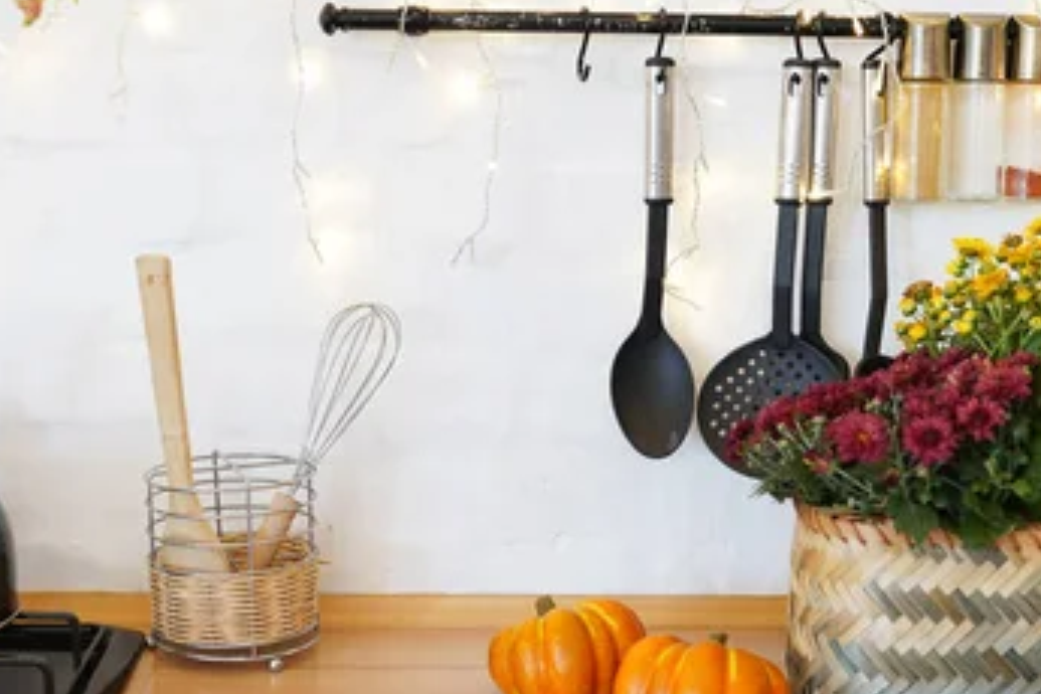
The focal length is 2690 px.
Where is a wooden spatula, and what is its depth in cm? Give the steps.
Location: (173, 423)
Edges: (149, 254), (194, 568)
Span in the image = √((194 − 149)² + (568 − 254)²) = 317 px
Physical span ≈ 23.6 cm
Distance from the camera = focal length × physical span / span in the image = 2690 × 23.6 / 317 = 200.3 cm
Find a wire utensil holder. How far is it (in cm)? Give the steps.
Location: (233, 568)
Edges: (233, 454), (233, 662)
Span in the image = 662 − 454 = 208 px
Physical span ≈ 15.5 cm
Distance from the camera = focal length × physical span / span in the image = 2690 × 15.5 / 208 = 200.5 cm
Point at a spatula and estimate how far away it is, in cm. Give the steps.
Location: (779, 342)
Edges: (740, 469), (810, 61)
Span in the image = √((810 − 740)² + (469 − 61)²) = 414 px
Physical span ≈ 32.1 cm
Distance from the camera = focal length × physical span / span in the image = 2690 × 32.1 / 414 = 208.6 cm
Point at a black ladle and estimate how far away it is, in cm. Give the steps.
Location: (650, 342)
Edges: (650, 457), (662, 58)
Span in the image = √((662 − 650)² + (457 − 58)²) = 399 px
Physical span ≈ 31.1 cm
Distance from the camera = focal length × physical span / span in the image = 2690 × 31.1 / 399 = 209.7 cm
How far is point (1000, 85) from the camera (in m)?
2.072
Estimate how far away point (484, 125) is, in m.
2.085
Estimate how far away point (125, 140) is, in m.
2.082
